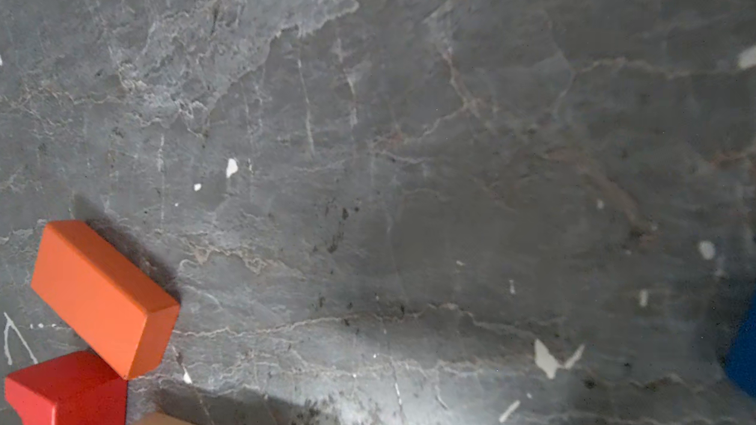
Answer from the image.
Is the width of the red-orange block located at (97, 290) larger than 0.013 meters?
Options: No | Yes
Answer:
Yes
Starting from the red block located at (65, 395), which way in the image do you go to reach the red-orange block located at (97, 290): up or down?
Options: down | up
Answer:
up
